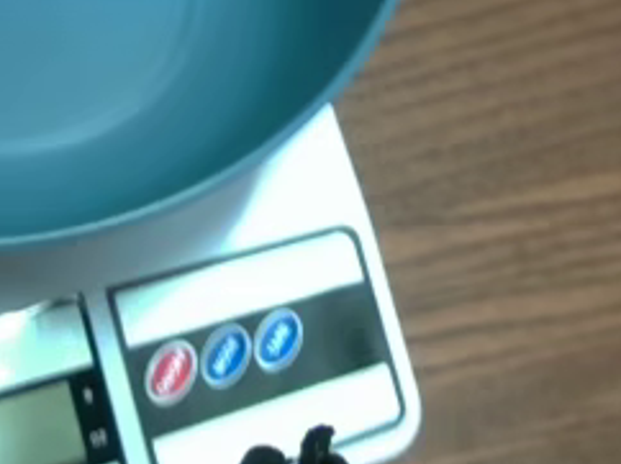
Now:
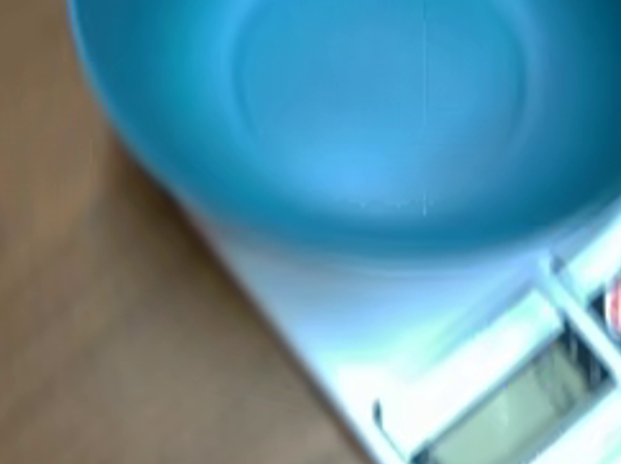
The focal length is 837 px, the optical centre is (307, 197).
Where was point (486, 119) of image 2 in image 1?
[104, 79]
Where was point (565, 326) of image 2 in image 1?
[91, 367]
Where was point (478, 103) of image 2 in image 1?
[105, 57]
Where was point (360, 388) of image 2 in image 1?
out of view
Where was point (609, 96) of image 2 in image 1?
[241, 112]
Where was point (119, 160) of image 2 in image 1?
out of view
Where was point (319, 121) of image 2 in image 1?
out of view
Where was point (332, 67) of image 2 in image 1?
out of view
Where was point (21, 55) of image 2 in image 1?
out of view
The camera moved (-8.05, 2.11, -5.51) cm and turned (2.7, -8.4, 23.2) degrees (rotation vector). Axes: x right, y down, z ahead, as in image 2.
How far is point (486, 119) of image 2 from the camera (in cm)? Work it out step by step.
Match in image 1: (104, 79)
Lens distortion: small
Without the rotation = (104, 79) rotated by (-2.7, 8.4, -23.2) degrees = (207, 183)
Disparity in x = 207 - 486 = -279 px
Pixels from centre = 207 - 307 = -100 px
Depth = (focal length × move right - pixels from centre × move ahead) / disparity = (837 × (-8.05) - (-100) × (-5.51)) / (-279) = (-6737.85 - 551) / (-279) = -7288.85 / (-279) = 26.1 cm
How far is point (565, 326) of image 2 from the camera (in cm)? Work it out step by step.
Match in image 1: (91, 367)
Lens distortion: small
Without the rotation = (91, 367) rotated by (-2.7, 8.4, -23.2) degrees = (304, 450)
Disparity in x = 304 - 565 = -261 px
Pixels from centre = 304 - 307 = -3 px
Depth = (focal length × move right - pixels from centre × move ahead) / disparity = (837 × (-8.05) - (-3) × (-5.51)) / (-261) = (-6737.85 - 16.53) / (-261) = -6754.38 / (-261) = 25.9 cm
